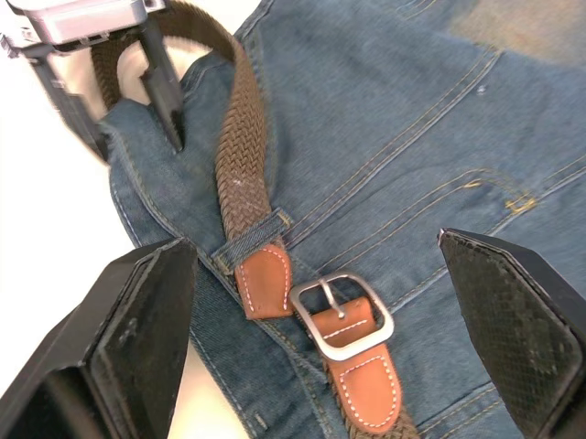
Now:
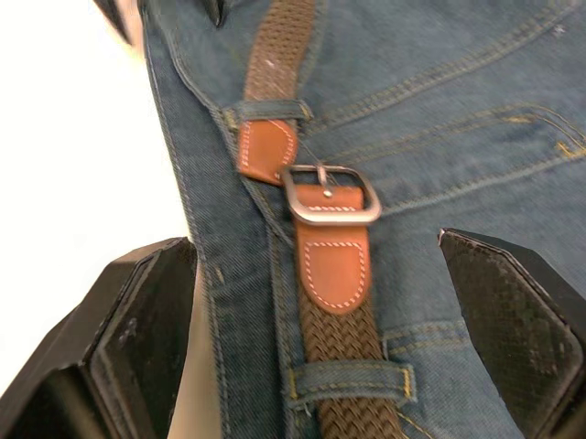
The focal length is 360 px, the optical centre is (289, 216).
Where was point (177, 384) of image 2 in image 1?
on the gripper
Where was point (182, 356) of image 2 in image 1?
on the gripper
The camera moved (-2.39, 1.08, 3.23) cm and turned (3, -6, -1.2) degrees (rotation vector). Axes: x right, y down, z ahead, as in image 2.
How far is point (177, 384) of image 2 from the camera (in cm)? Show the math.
In image 1: it moves with the camera, so can't triangulate
Depth by eye: about 8.2 cm
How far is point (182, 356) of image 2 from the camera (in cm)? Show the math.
In image 1: it moves with the camera, so can't triangulate
Depth by eye: about 8.7 cm
